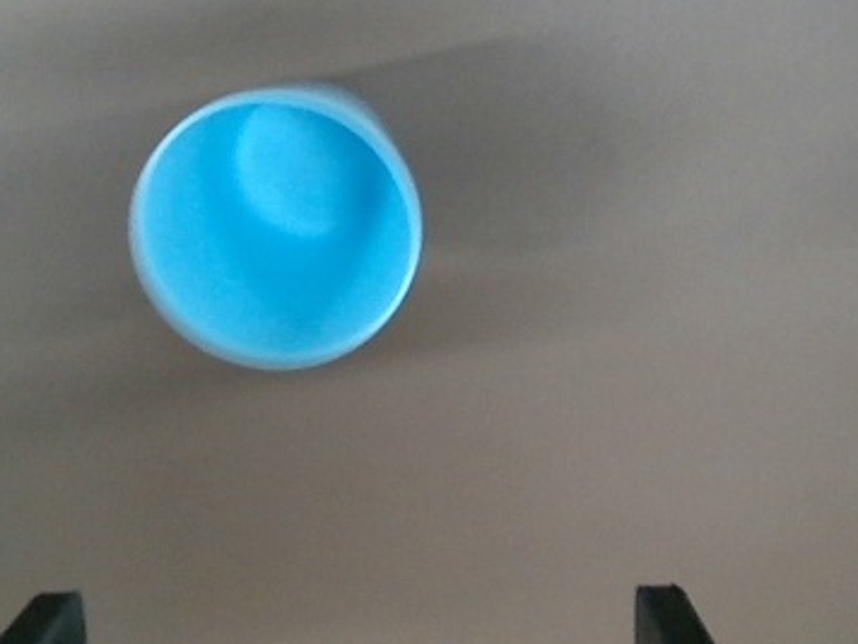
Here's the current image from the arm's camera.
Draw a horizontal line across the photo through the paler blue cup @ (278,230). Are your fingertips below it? yes
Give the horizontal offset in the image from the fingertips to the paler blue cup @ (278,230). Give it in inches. 1.6 inches left
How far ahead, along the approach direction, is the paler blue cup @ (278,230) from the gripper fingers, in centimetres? 18.2 centimetres
